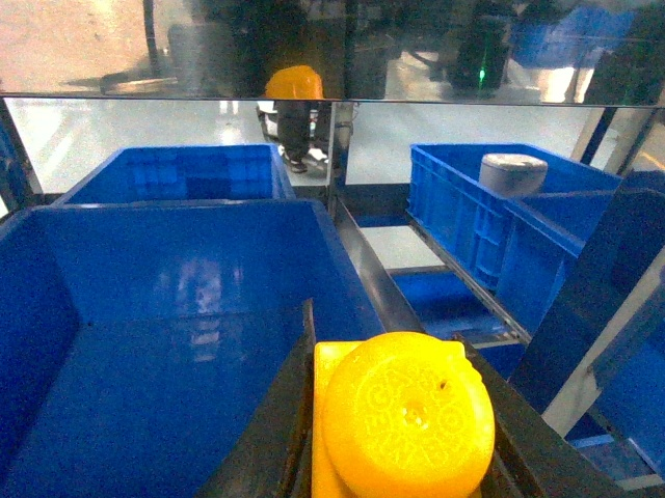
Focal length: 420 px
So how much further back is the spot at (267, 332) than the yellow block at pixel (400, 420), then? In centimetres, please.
50.6 cm
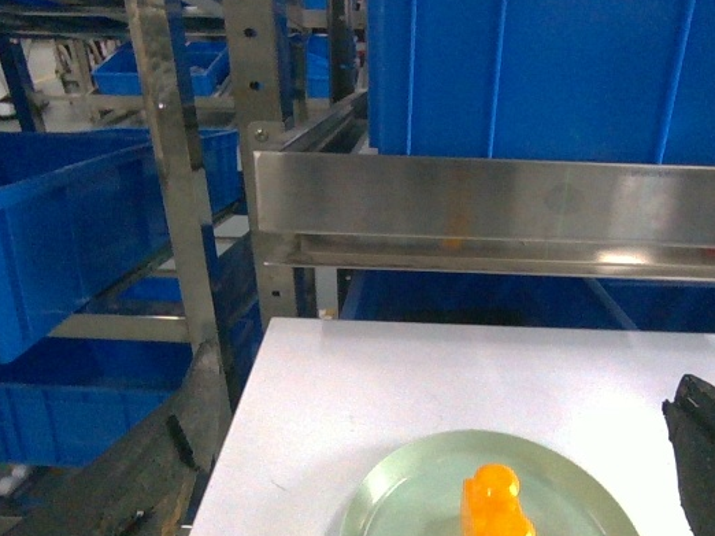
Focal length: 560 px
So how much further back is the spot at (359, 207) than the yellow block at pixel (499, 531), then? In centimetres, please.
17.1 cm
